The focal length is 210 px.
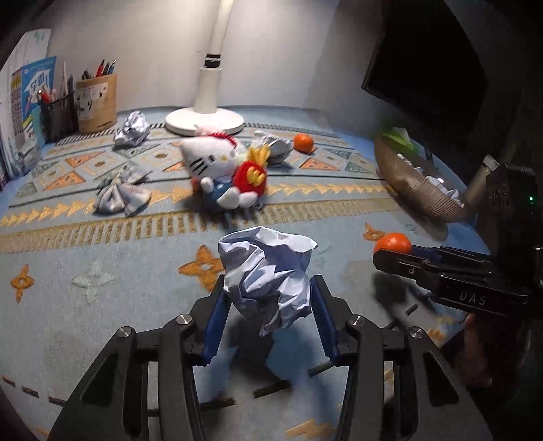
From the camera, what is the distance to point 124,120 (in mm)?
336

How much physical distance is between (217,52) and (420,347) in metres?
0.480

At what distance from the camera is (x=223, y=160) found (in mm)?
188

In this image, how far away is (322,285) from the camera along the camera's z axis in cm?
10.4

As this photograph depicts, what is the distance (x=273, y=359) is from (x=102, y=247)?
17.0 cm

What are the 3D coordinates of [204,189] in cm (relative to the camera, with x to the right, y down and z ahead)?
(-5.9, -3.4, 18.4)

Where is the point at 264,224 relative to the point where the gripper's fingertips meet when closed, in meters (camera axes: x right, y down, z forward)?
(-0.004, -0.037, 0.080)

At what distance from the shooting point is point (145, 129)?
10.29 inches

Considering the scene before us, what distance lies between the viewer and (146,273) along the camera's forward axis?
14.1 centimetres

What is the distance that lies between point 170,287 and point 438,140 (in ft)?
3.450

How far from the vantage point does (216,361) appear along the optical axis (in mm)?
112

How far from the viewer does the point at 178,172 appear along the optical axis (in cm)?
24.2

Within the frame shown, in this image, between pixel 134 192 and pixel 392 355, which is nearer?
pixel 392 355

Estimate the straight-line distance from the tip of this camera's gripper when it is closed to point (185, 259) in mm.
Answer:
75

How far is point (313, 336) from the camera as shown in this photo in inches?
5.44

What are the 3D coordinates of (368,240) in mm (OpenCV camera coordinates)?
(120, 17, 232)

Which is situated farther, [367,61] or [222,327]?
[367,61]

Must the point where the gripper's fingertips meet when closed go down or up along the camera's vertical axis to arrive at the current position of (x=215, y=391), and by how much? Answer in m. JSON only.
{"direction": "down", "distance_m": 0.068}

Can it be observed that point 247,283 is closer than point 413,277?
Yes

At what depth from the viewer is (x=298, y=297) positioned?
0.316 ft

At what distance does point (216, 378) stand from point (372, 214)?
27.4 cm

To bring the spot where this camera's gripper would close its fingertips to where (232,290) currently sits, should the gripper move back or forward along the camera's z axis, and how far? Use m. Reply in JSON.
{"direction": "back", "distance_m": 0.032}

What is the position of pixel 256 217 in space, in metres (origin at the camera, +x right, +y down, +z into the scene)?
(-0.013, -0.009, 0.214)

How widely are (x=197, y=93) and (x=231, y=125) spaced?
0.117m

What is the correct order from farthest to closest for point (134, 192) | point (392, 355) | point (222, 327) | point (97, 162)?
point (97, 162)
point (134, 192)
point (222, 327)
point (392, 355)

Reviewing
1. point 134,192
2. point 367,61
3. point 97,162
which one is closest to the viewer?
point 134,192

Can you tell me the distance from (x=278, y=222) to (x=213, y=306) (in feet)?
0.461
